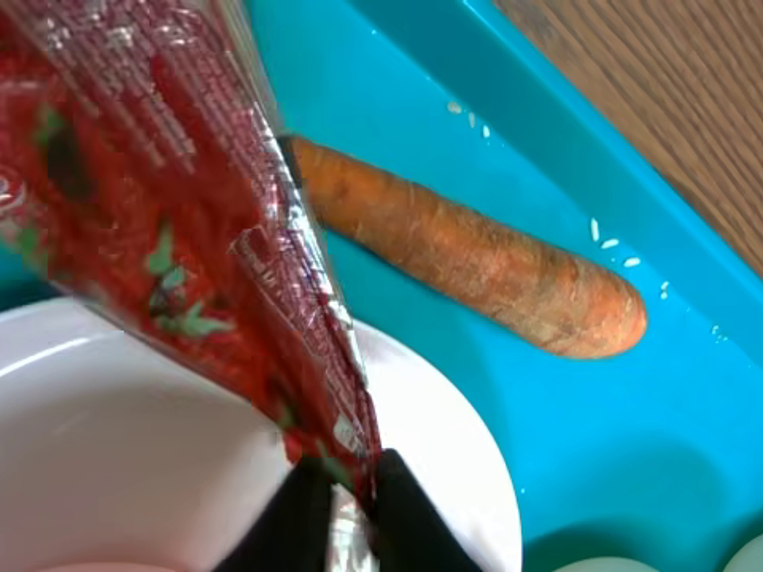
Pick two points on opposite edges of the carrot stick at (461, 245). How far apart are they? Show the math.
Real span ≈ 2.1 cm
Edges: (441, 291), (477, 212)
Span in pixels = √((477 − 441)² + (291 − 212)²) = 87 px
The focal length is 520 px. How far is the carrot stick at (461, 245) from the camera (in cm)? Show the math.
Distance from the camera = focal length × real span / span in pixels = 520 × 2.1 / 87 = 12.6 cm
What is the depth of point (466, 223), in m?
0.12
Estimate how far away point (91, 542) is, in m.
0.12
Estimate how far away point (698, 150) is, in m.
0.17
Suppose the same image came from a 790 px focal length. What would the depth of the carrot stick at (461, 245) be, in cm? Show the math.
Distance from the camera = focal length × real span / span in pixels = 790 × 2.1 / 87 = 19.1 cm
